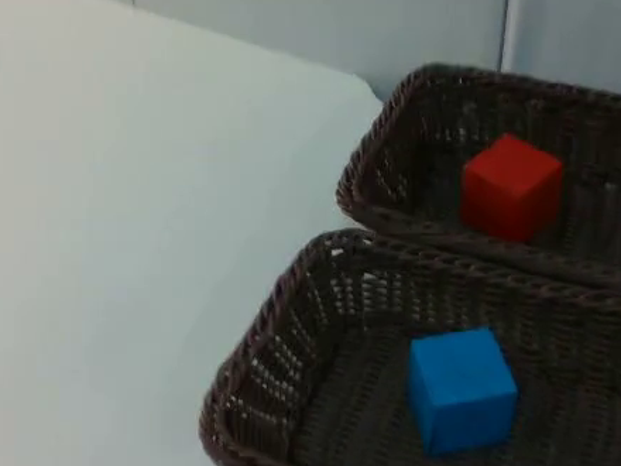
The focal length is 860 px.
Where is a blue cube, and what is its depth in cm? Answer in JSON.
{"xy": [463, 393], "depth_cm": 47.7}
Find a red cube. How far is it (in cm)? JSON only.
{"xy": [511, 181], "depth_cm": 58.7}
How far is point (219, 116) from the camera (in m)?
0.770
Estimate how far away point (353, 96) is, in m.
0.782
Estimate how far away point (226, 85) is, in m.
0.801
